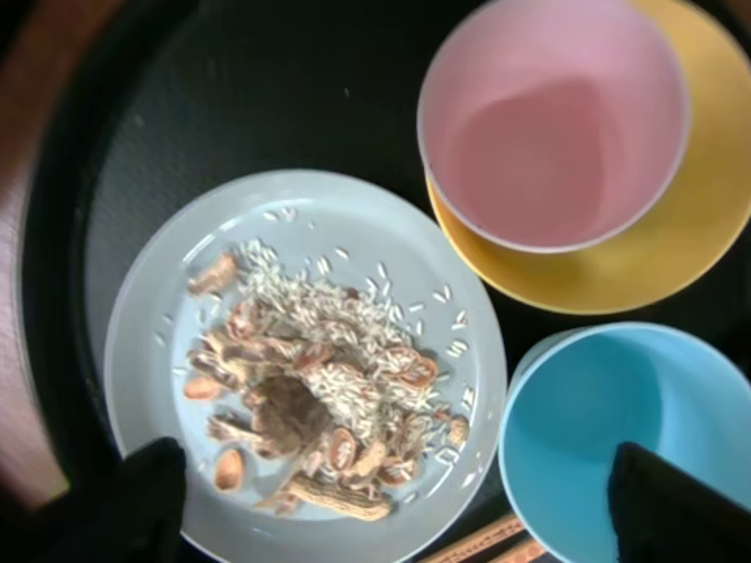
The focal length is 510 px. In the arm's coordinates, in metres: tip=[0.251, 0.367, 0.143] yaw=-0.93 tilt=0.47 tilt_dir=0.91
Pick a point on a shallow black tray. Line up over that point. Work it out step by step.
Shallow black tray: at (222, 91)
Where the gripper would land: (434, 363)
Offset right in the picture ≈ -0.106 m
Offset up in the picture ≈ 0.132 m
Picture right, in the arm's axes = (cos(yaw), sin(yaw)) = (cos(-0.93), sin(-0.93)) = (0.598, -0.802)
Picture up, in the arm's axes = (-sin(yaw), cos(yaw)) = (0.802, 0.598)
Move = offset right × picture right + offset up × picture up = -0.106 × (0.598, -0.802) + 0.132 × (0.802, 0.598) = (0.042, 0.164) m
Target = tip + move = (0.251, 0.367) + (0.042, 0.164) = (0.293, 0.531) m
Distance to move = √(0.042² + 0.164²) = 0.169 m
Lined up to begin with (within 0.02 m)? 0.169 ≥ 0.02, so no
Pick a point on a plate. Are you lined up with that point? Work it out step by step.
Plate: at (352, 218)
Where the gripper would land: (434, 363)
Offset right in the picture ≈ -0.037 m
Offset up in the picture ≈ 0.065 m
Picture right, in the arm's axes = (cos(yaw), sin(yaw)) = (cos(-0.93), sin(-0.93)) = (0.598, -0.802)
Picture up, in the arm's axes = (-sin(yaw), cos(yaw)) = (0.802, 0.598)
Move = offset right × picture right + offset up × picture up = -0.037 × (0.598, -0.802) + 0.065 × (0.802, 0.598) = (0.030, 0.069) m
Target = tip + move = (0.251, 0.367) + (0.030, 0.069) = (0.281, 0.436) m
Distance to move = √(0.030² + 0.069²) = 0.075 m
Lined up (within 0.02 m)? 0.075 ≥ 0.02, so no
